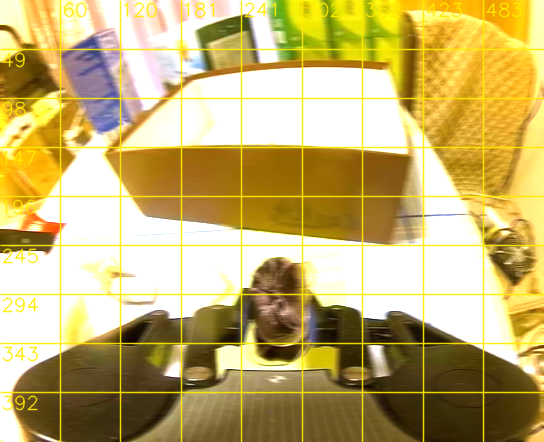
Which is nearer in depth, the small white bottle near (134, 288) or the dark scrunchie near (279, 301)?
The dark scrunchie.
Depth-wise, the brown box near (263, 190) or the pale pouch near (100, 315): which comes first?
The pale pouch.
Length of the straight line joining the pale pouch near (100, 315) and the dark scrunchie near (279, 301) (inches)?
About 6.7 inches.
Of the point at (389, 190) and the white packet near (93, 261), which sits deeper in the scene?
The white packet near (93, 261).
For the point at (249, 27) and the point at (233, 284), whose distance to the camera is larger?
The point at (249, 27).
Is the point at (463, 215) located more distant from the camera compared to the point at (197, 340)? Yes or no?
Yes.
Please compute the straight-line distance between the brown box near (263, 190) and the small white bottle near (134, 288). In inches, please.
About 6.8 inches.
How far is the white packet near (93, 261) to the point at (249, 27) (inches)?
About 19.1 inches.
